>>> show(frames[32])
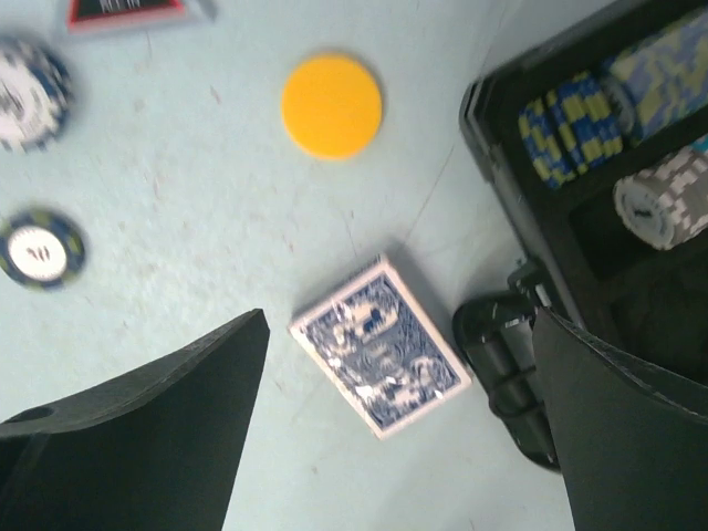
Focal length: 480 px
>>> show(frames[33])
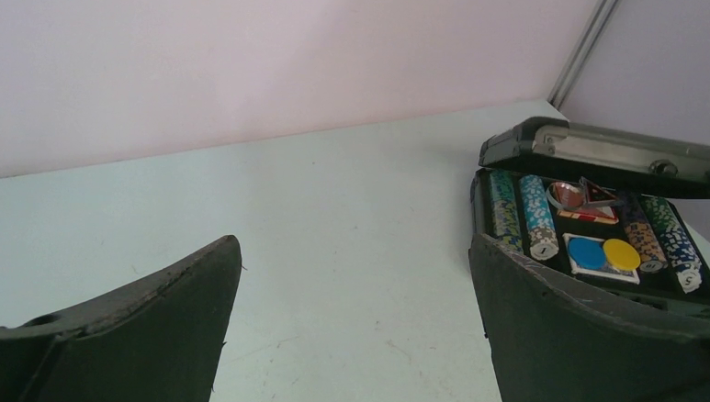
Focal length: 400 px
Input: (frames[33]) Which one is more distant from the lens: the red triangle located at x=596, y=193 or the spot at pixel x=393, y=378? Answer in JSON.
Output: {"value": "red triangle located at x=596, y=193"}
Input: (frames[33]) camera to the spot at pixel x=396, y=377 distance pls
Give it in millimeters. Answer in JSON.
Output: {"value_mm": 471}
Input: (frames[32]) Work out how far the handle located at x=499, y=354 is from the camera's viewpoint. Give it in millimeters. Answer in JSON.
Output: {"value_mm": 258}
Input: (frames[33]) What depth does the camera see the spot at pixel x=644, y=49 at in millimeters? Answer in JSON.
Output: {"value_mm": 747}
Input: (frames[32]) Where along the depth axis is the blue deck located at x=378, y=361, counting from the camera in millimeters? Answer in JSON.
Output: {"value_mm": 264}
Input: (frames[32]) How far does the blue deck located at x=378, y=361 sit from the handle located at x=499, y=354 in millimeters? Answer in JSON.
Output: {"value_mm": 67}
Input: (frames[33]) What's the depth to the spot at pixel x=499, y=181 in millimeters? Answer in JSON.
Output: {"value_mm": 632}
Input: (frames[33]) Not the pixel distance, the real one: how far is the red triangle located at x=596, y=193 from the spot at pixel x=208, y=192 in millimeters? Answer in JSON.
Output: {"value_mm": 626}
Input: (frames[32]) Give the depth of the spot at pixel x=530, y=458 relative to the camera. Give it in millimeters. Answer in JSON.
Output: {"value_mm": 290}
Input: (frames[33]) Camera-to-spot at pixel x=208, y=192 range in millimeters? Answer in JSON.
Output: {"value_mm": 639}
